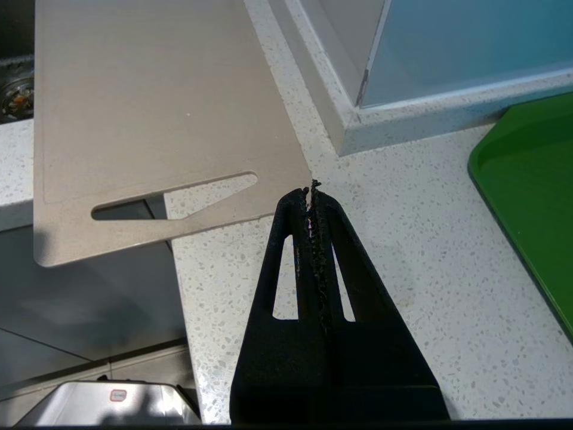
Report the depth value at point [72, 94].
About 39.9 centimeters
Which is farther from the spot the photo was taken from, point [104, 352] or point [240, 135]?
Point [104, 352]
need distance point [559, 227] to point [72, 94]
About 49.6 centimeters
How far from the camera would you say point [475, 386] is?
About 28.6 centimeters
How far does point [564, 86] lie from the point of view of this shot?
About 38.7 centimeters
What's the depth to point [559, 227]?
About 35.4 centimeters
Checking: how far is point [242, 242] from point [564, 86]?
About 35.0 centimeters
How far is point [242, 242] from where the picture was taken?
About 33.3 centimeters
